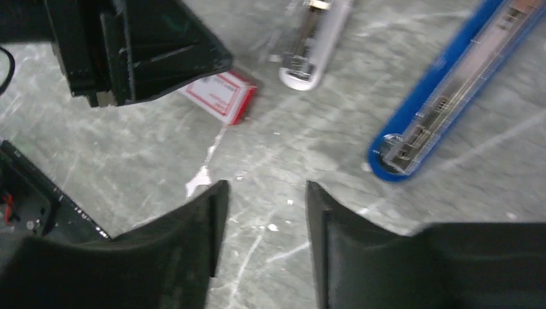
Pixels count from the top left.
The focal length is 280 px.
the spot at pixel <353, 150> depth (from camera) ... 8.4 inches
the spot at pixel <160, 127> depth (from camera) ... 10.6 inches
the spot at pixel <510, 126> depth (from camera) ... 7.1 inches
